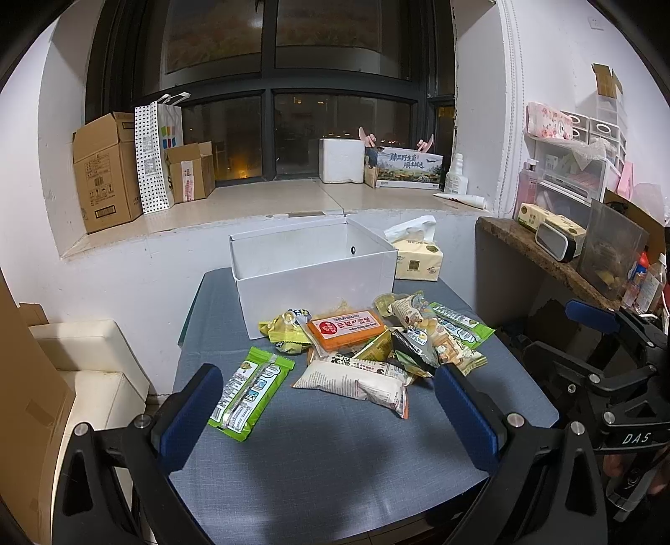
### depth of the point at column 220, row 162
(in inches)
roughly 37.5 in

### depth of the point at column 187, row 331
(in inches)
roughly 17.0 in

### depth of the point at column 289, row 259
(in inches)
roughly 23.4 in

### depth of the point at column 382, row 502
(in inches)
roughly 8.1 in

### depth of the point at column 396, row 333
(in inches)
roughly 11.8 in

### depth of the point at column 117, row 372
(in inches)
roughly 24.0 in

